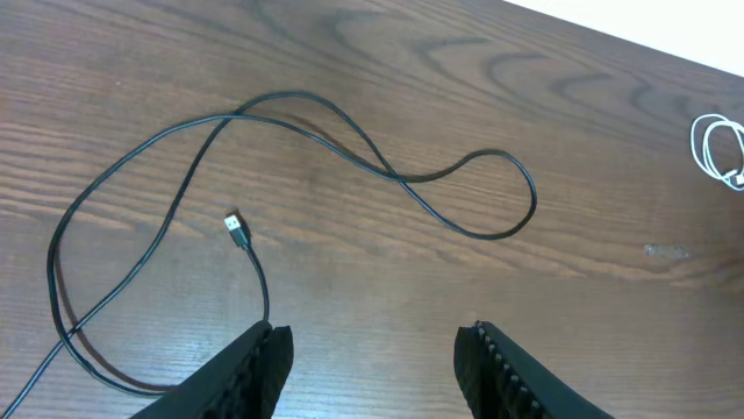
To be level with the small plug at (x=236, y=225), the gripper must still advance 24.6 cm.
The left-right offset of the small plug at (x=236, y=225) with respect to the end effector is 13.2 cm left.
